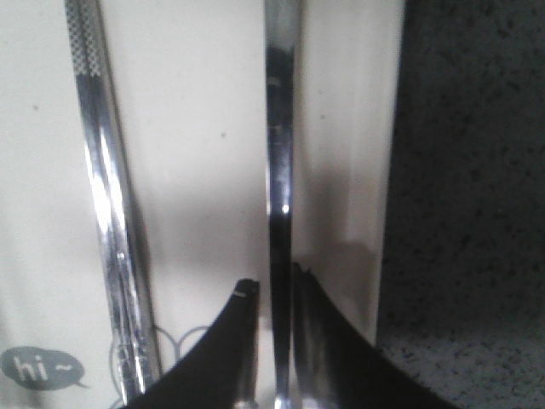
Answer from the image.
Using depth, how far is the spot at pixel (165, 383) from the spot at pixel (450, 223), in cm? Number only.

9.1

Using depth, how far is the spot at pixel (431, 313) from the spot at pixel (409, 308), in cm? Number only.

0.7

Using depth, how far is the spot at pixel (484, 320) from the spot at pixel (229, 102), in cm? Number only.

10.1

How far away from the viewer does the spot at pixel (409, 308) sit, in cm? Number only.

13.1

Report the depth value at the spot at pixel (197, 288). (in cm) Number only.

13.5

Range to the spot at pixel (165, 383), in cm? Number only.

6.8

